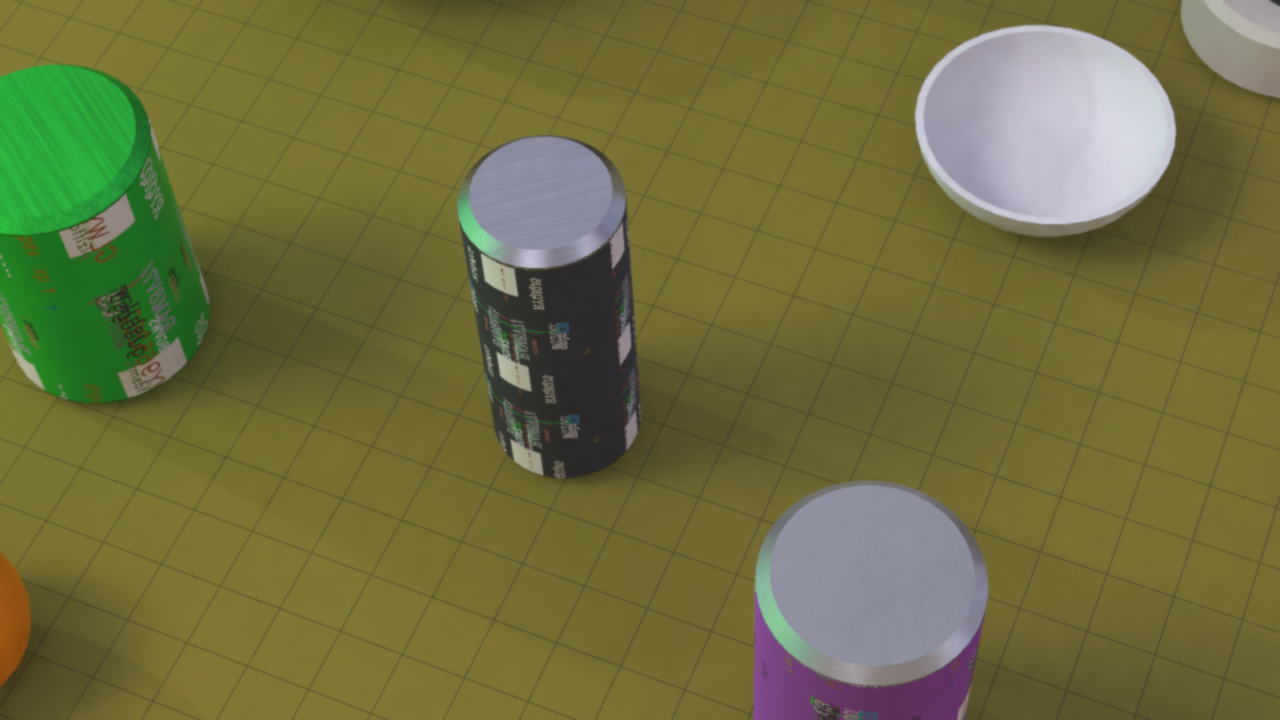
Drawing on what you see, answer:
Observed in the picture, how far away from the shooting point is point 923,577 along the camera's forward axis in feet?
2.08

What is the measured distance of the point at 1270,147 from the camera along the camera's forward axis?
87.0 centimetres

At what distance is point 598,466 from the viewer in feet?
2.60

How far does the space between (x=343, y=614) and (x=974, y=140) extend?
0.31 meters

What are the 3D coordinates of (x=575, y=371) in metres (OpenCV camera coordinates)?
(-0.021, 0.004, 0.738)

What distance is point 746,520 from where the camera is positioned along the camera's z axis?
0.79m

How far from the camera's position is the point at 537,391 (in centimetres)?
74.7

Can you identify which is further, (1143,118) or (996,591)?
(1143,118)

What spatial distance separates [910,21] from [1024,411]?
0.628 feet

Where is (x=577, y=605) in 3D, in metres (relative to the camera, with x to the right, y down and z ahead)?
(-0.021, 0.084, 0.769)

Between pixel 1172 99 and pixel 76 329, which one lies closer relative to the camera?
pixel 76 329

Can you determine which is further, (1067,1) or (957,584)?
(1067,1)

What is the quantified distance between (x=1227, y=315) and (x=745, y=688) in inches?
9.21

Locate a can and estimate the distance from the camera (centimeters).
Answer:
[91,240], 74.5 centimeters

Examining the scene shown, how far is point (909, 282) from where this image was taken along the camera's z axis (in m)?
0.84

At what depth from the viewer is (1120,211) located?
32.23 inches

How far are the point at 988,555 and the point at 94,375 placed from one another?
12.72 inches

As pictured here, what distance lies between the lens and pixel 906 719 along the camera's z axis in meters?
0.64
